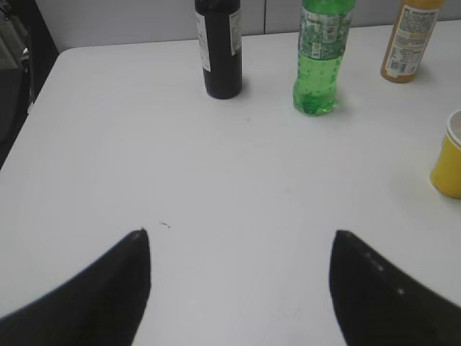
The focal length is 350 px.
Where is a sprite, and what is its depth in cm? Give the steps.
Position in the image: (318, 54)
Opposite edges: (298, 54), (342, 58)
Size in the image = √((342 − 298)² + (58 − 54)²) = 44 px
Physical size ≈ 5.4 cm
Depth = focal length × physical size ÷ size in the image = 350 × 5.4 ÷ 44 = 43.0 cm
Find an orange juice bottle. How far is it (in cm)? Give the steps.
Position in the image: (409, 42)
Opposite edges: (392, 31), (427, 44)
Size in the image = √((427 − 392)² + (44 − 31)²) = 37 px
Physical size ≈ 5.1 cm
Depth = focal length × physical size ÷ size in the image = 350 × 5.1 ÷ 37 = 48.2 cm
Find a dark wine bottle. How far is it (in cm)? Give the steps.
Position in the image: (219, 47)
Opposite edges: (200, 50), (241, 48)
Size in the image = √((241 − 200)² + (50 − 48)²) = 41 px
Physical size ≈ 5.7 cm
Depth = focal length × physical size ÷ size in the image = 350 × 5.7 ÷ 41 = 48.7 cm
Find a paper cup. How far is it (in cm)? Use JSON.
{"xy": [449, 155], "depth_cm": 35.8}
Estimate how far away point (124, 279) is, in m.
0.094
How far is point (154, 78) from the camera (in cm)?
56.0
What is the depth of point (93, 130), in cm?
47.9
